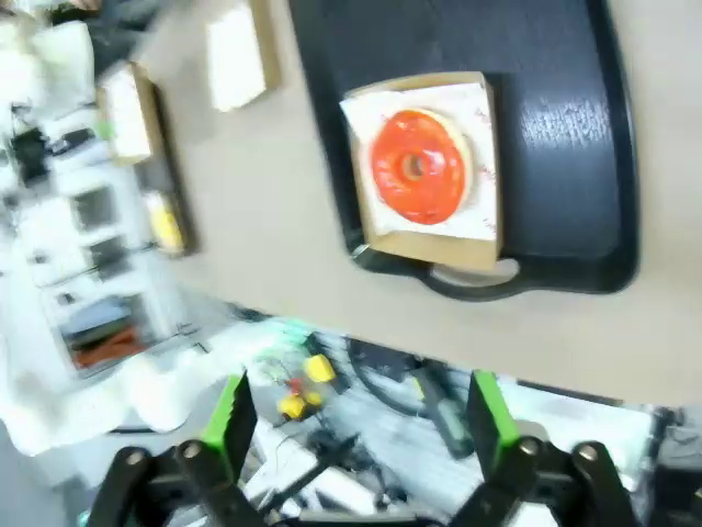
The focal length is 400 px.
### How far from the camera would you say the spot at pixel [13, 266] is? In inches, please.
In this image, the depth of the spot at pixel [13, 266] is roughly 111 inches.

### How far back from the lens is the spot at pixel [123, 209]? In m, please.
In this image, the depth of the spot at pixel [123, 209] is roughly 3.60 meters.

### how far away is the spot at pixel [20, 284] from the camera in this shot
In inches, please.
The camera sees the spot at pixel [20, 284] at a depth of 114 inches.

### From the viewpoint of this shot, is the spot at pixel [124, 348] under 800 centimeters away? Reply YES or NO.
YES

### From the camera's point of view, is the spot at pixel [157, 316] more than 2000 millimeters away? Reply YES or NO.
YES

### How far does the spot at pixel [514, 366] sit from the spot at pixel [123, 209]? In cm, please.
The vector from the spot at pixel [123, 209] to the spot at pixel [514, 366] has a length of 420 centimeters.

